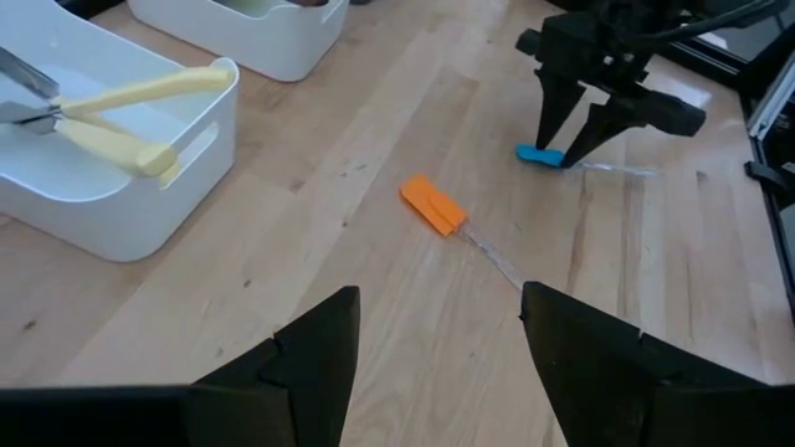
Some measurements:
Does reaching the cream handle seen at x=205, y=78 mean moving the hand left or right?
left
Tool tip moves 0.069 m along its heading. Still short of the cream handle seen at x=205, y=78 afterwards? Write 1 for yes and 0 for no.
1
